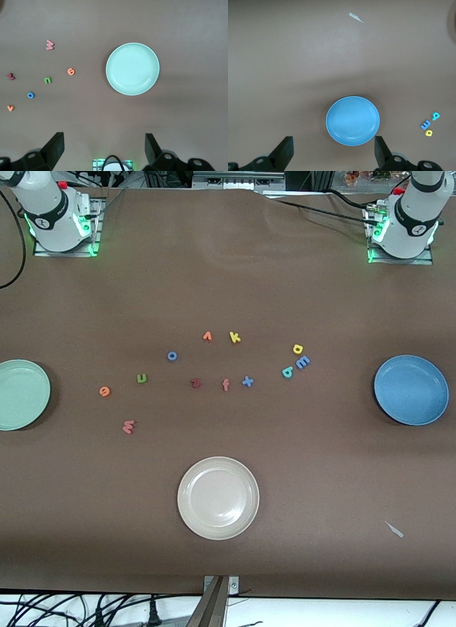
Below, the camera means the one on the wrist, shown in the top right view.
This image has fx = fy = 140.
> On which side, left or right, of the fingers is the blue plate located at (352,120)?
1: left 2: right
2
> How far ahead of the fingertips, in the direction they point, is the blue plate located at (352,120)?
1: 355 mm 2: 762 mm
1
